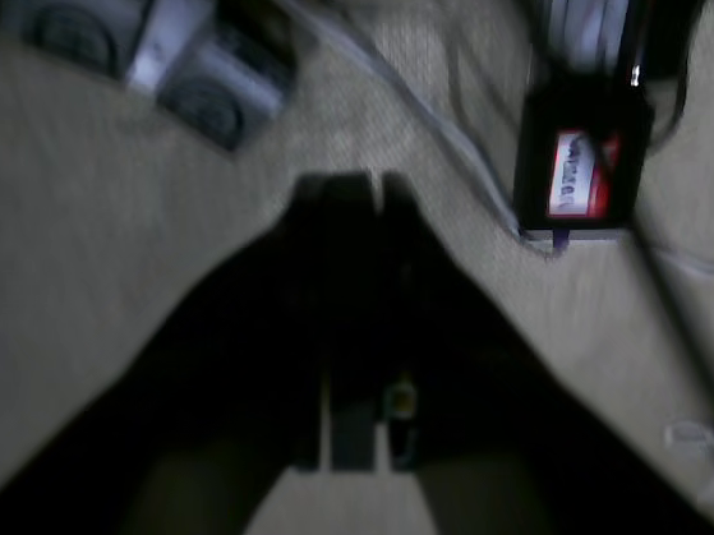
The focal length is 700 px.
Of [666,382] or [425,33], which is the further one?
[666,382]

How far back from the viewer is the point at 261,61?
1.896 feet

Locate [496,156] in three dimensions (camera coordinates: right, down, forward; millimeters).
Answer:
(132, -107, 662)

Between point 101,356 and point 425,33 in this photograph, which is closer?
point 425,33

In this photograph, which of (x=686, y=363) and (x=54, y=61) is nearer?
(x=54, y=61)

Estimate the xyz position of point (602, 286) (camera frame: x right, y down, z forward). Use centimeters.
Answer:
(27.3, 2.0, 78.3)

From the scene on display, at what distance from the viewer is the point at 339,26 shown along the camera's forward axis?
0.583m

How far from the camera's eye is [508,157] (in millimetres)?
665

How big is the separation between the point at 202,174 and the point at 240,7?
175mm

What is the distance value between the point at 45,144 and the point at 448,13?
1.322 feet

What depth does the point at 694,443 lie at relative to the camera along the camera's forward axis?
95.5cm

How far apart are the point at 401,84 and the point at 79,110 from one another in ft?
0.990

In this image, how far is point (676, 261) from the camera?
2.526 ft

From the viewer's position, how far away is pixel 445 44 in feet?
1.932

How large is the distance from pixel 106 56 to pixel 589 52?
39.7 centimetres

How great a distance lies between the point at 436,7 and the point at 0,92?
0.405m

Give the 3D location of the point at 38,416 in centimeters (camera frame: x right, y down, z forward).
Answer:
(-42.1, 19.6, 92.0)

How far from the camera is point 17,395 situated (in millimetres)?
894

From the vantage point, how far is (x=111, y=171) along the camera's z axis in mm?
681

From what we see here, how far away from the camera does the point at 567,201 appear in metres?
0.618

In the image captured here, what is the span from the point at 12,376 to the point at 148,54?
509 millimetres
